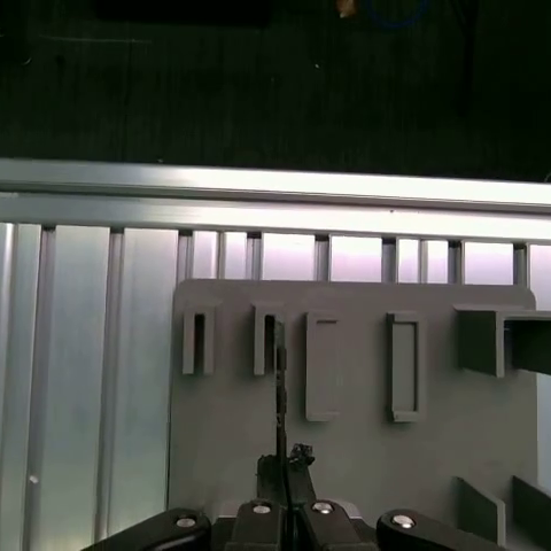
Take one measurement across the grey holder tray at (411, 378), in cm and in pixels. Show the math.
True size ≈ 20.7 cm
Opposite edges: (171, 411), (536, 418)
Size in pixels = √((536 − 171)² + (418 − 411)²) = 365 px
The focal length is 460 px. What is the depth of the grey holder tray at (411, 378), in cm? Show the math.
Distance from the camera = focal length × true size ÷ size in pixels = 460 × 20.7 ÷ 365 = 26.1 cm
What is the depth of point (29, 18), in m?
1.05
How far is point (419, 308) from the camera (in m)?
0.26
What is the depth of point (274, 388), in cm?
25.3
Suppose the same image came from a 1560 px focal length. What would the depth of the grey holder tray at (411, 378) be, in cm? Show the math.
Distance from the camera = focal length × true size ÷ size in pixels = 1560 × 20.7 ÷ 365 = 88.5 cm
